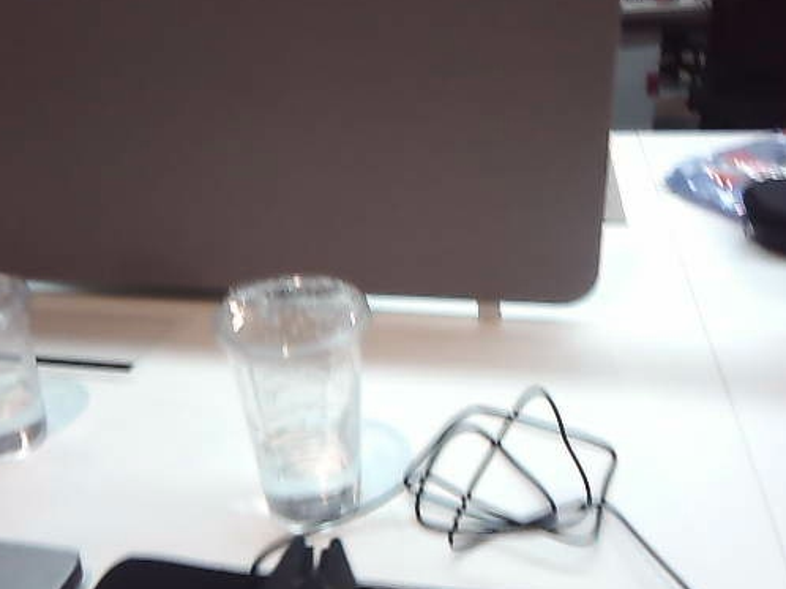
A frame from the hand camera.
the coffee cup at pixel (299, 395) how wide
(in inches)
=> roughly 2.9 inches
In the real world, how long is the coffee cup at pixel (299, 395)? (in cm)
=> roughly 16.4 centimetres
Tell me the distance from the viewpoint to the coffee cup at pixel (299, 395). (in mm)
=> roughly 419 millimetres
